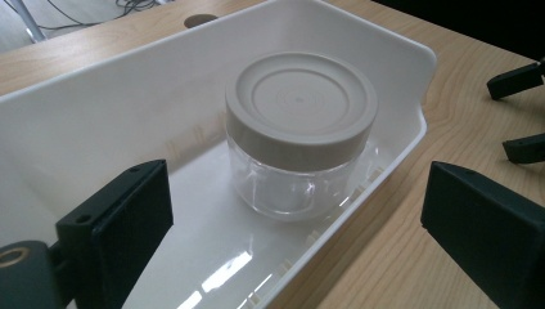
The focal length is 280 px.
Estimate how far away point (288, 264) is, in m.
0.18
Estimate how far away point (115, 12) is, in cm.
166.6
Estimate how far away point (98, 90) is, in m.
0.16
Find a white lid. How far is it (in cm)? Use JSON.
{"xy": [301, 99], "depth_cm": 14.9}
